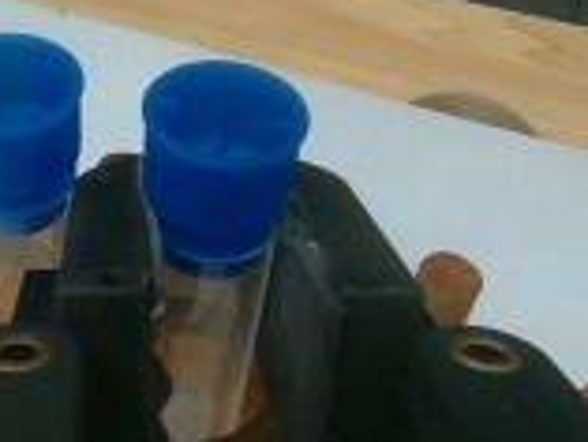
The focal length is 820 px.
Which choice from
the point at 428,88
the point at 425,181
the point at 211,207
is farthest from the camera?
the point at 428,88

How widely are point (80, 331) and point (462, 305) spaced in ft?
0.21

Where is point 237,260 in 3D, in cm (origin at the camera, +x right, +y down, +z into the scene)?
(-0.5, 0.3, 7.3)

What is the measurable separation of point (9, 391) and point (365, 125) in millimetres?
218

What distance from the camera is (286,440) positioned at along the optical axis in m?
0.09

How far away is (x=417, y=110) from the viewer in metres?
0.28

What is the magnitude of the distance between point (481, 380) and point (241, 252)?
2.2 centimetres

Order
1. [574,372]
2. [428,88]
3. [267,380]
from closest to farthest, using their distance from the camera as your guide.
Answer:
1. [267,380]
2. [574,372]
3. [428,88]

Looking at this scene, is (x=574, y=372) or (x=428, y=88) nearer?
(x=574, y=372)

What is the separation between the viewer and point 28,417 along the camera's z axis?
5.9cm

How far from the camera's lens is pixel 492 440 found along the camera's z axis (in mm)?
64

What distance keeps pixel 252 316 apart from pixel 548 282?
168 millimetres

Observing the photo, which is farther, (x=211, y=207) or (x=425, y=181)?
(x=425, y=181)

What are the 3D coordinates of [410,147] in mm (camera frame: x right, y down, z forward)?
(34, -23, 264)

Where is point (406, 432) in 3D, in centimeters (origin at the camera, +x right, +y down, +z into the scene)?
(0.9, 1.9, 7.7)

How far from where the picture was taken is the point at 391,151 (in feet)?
0.86

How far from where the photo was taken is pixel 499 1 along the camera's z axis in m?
1.46

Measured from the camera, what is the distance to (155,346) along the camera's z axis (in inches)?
3.08

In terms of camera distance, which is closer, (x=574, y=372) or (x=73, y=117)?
(x=73, y=117)

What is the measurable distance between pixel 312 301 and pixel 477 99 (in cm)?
25.1

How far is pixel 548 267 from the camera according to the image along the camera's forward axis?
0.24 meters

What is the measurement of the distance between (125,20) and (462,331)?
28.6cm

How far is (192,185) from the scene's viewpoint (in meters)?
0.07
